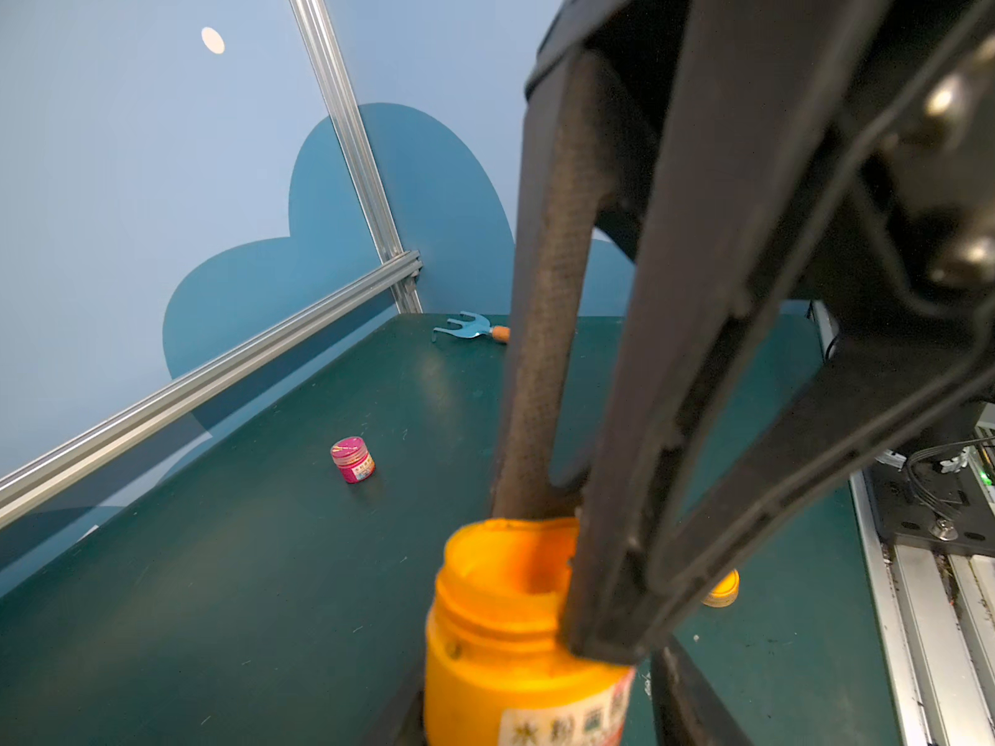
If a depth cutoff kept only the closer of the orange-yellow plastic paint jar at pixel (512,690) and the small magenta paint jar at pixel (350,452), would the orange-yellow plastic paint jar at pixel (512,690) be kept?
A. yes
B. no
A.
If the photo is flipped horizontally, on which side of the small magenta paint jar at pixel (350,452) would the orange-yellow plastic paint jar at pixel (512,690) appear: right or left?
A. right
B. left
B.
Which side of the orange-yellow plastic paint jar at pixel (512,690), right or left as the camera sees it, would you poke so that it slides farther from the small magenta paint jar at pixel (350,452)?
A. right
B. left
B.
